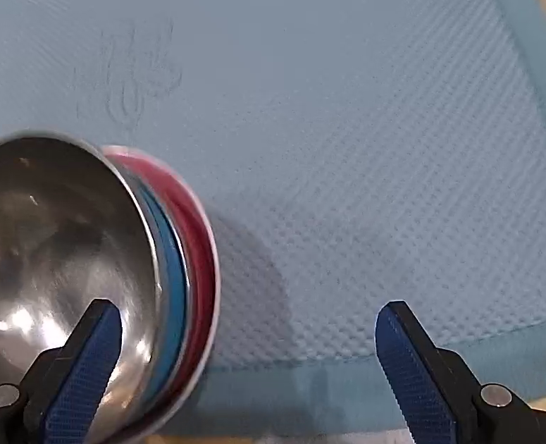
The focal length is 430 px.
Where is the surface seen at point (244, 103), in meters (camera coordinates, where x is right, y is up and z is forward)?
(-0.017, 0.071, 0.255)

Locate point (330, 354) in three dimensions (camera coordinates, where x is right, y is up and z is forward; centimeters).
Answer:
(2.8, -6.3, 20.0)

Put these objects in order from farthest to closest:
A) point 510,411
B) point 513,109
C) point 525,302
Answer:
point 513,109 → point 525,302 → point 510,411

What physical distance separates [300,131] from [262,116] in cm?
2.6

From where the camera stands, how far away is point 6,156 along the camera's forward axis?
0.145m

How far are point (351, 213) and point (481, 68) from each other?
12.2 cm

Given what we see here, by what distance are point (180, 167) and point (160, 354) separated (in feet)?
0.486

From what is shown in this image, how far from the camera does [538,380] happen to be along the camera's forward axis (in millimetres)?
172

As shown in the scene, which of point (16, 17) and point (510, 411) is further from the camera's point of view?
point (16, 17)

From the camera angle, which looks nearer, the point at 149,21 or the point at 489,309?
the point at 489,309

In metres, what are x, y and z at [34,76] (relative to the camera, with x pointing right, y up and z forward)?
(-0.200, 0.121, 0.311)

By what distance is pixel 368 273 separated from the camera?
0.682ft

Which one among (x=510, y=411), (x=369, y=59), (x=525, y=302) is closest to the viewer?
(x=510, y=411)

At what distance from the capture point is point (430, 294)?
0.198 metres

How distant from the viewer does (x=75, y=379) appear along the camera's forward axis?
8.0cm

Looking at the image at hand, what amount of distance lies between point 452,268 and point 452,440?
142 millimetres

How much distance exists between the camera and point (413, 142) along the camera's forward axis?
0.224 meters

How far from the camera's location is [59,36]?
0.322 m

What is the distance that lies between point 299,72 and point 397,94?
0.061 m

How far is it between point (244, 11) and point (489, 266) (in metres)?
0.228

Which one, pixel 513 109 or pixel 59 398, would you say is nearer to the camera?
pixel 59 398

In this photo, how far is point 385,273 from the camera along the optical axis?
8.11 inches

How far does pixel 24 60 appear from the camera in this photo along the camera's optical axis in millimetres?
323
